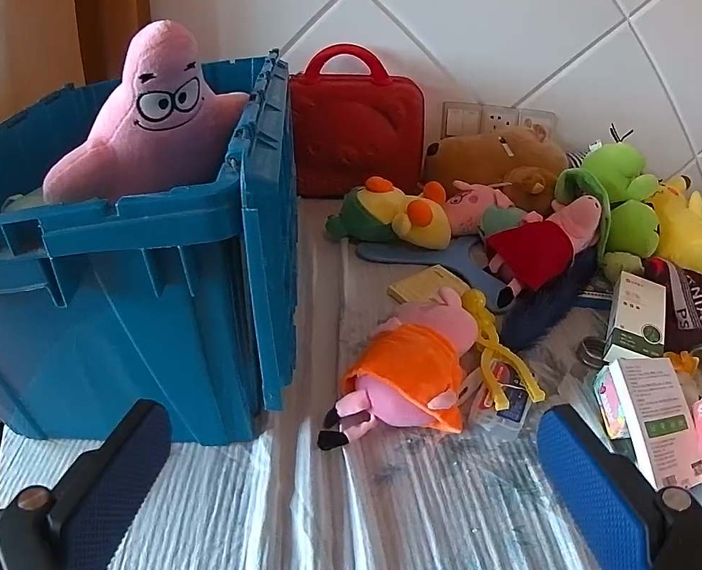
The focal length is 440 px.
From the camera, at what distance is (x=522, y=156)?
75.9cm

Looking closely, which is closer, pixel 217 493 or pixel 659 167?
pixel 217 493

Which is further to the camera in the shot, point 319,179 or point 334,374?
point 319,179

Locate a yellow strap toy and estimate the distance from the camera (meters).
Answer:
(495, 349), 0.493 meters

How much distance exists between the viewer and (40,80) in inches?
26.91

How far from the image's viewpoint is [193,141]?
0.354 m

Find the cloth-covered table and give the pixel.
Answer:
[323, 567]

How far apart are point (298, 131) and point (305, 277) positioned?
0.973 ft

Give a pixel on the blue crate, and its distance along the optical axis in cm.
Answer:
(101, 310), 28.3 cm

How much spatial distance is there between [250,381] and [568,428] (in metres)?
0.332

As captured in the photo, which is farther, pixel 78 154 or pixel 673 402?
pixel 673 402

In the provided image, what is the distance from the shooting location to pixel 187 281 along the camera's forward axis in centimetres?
26.6

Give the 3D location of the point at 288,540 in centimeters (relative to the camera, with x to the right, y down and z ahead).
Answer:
(-5.6, 23.0, 34.6)

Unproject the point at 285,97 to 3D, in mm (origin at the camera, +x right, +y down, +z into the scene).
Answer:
(-71, -205, 448)

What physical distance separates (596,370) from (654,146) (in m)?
0.730

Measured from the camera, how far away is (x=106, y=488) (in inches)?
2.92

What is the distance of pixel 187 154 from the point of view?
356mm

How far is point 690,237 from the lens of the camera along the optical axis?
580 millimetres

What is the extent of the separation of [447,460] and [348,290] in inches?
11.53

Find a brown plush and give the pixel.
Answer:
(495, 156)

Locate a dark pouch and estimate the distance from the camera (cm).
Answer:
[699,310], 47.1 cm

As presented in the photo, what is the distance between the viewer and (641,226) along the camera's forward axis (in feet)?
1.892

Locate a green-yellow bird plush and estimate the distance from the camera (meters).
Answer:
(395, 224), 0.667 meters
